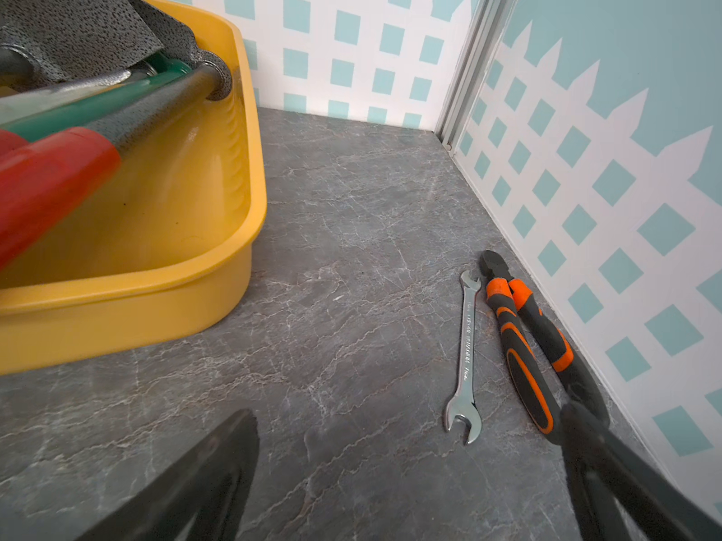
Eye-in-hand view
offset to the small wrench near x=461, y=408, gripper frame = 3.6 centimeters to the right, 7.8 centimeters down, 7.3 centimeters forward.
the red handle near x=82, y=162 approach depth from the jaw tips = 8.2 centimeters.
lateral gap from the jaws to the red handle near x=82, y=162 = 15.2 centimeters to the left.
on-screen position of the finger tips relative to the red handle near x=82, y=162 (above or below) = Below.
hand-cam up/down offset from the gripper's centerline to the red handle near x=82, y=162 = 6.3 centimeters up.
